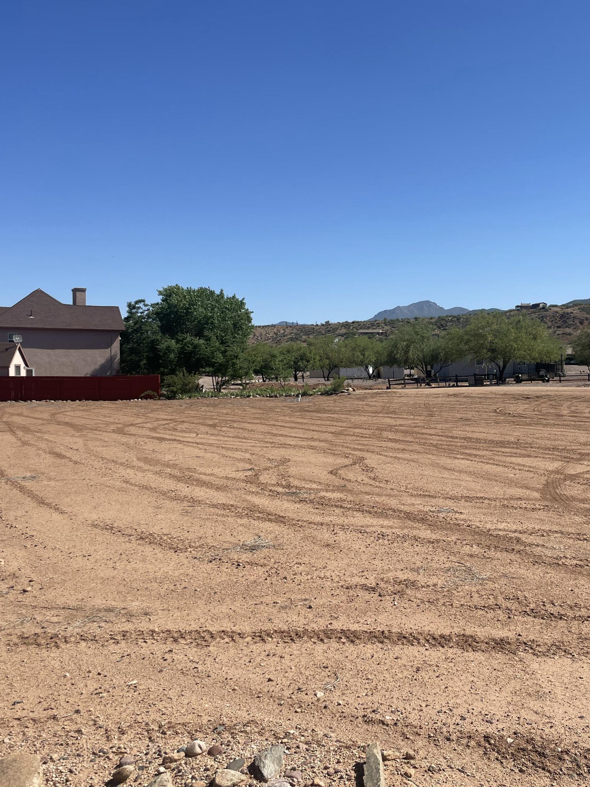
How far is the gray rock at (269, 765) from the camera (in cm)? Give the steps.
Edge pixels: (267, 747), (267, 781)
True size ≈ 12.7 cm
Apparent size = 781 - 747 = 34 px
Focal length ≈ 790 px
Distance from the camera = focal length × true size / apparent size = 790 × 12.7 / 34 = 295.1 cm
